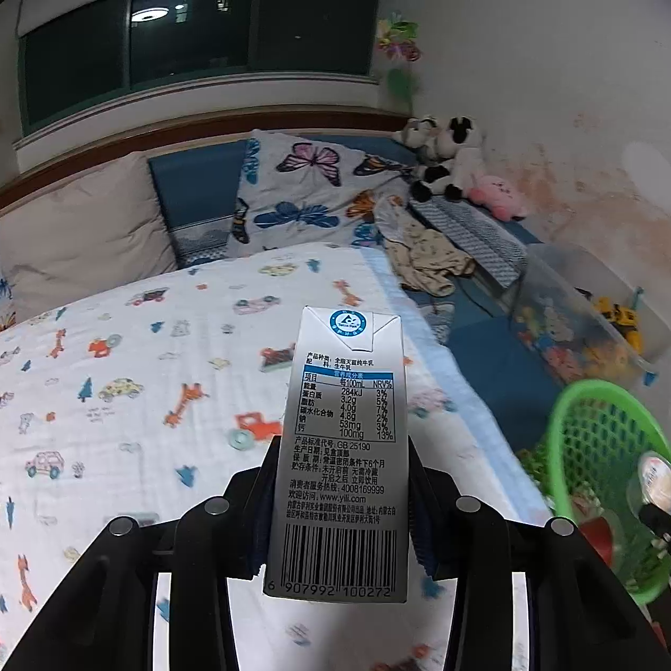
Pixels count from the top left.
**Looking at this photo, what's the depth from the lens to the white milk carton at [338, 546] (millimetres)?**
77 mm.

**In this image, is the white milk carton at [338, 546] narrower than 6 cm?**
Yes.

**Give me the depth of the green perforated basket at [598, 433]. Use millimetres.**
339 mm.

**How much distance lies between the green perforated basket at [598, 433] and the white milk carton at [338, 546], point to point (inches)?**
17.6 in.

